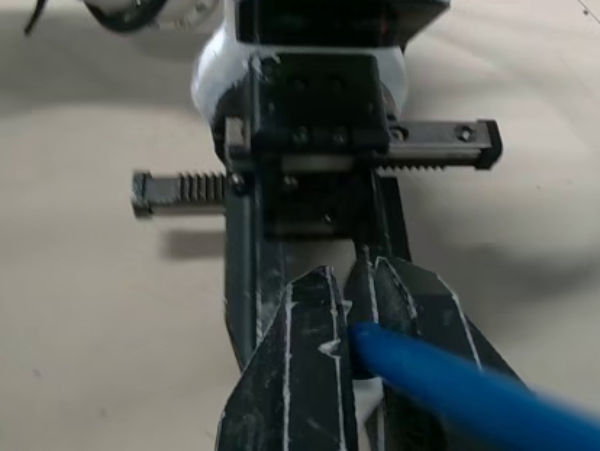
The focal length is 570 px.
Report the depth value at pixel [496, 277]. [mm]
~187mm
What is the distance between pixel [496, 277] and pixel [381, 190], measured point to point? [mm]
~61mm
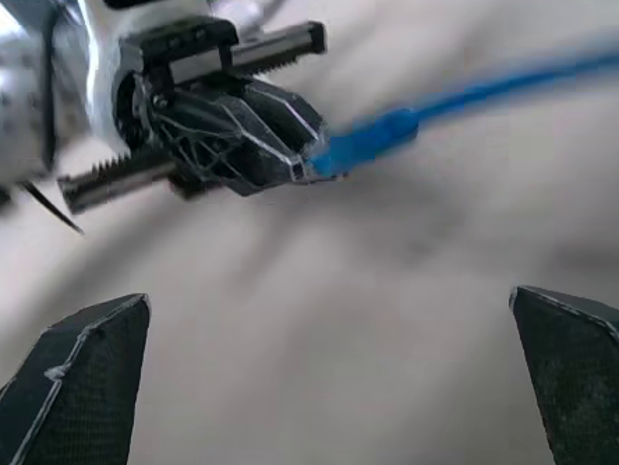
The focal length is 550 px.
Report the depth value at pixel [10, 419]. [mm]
~60mm
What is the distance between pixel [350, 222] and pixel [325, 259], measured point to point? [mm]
~16mm
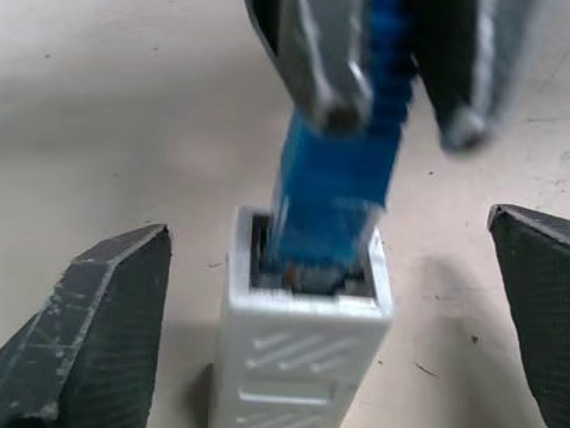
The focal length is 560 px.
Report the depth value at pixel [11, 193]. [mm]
~117mm
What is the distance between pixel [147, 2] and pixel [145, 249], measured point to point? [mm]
~132mm
